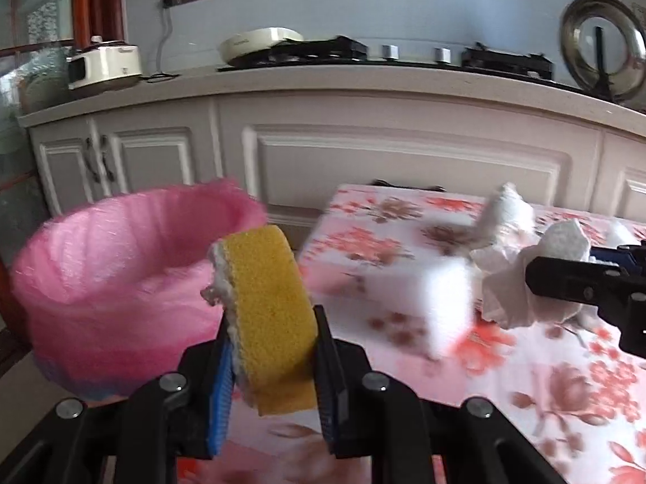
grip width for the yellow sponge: 2.8 centimetres.
